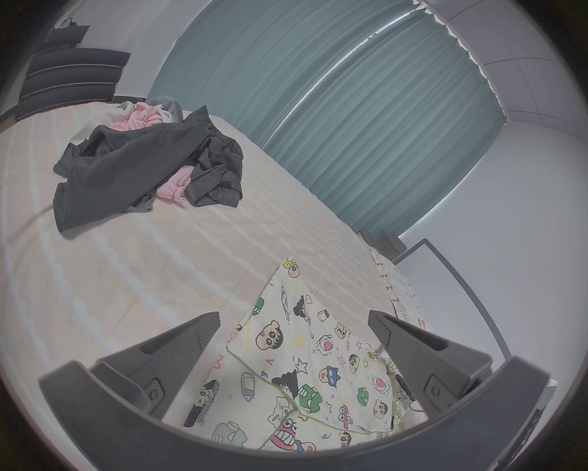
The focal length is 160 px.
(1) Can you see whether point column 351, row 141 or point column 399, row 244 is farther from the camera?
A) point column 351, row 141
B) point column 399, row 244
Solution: B)
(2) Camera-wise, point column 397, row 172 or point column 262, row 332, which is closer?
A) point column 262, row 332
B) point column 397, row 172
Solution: A)
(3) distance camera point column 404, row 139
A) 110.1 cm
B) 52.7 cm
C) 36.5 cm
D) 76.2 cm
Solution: A)
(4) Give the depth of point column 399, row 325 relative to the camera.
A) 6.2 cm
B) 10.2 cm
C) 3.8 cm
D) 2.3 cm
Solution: A)
